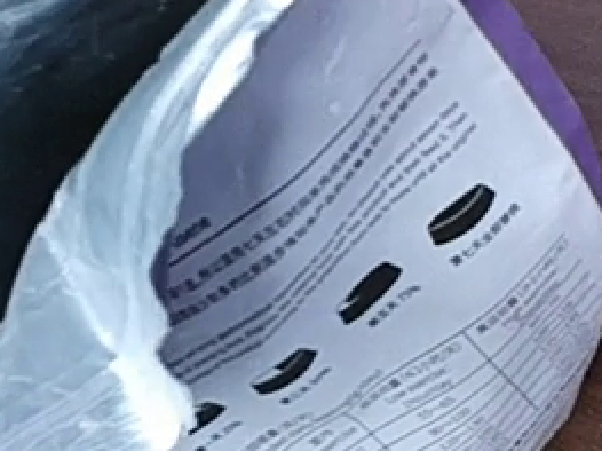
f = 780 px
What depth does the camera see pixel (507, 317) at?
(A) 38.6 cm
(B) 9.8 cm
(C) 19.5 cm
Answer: (C) 19.5 cm
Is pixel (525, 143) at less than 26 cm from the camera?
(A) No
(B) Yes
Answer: (B) Yes
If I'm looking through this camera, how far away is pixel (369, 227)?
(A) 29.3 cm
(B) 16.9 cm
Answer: (B) 16.9 cm
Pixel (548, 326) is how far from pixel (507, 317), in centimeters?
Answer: 1.9 cm.
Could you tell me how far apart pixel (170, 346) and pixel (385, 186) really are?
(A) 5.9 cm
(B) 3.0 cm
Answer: (A) 5.9 cm
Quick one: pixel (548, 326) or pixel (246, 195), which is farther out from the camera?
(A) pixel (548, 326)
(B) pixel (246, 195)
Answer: (A) pixel (548, 326)
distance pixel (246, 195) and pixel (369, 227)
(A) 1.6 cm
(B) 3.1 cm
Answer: (B) 3.1 cm
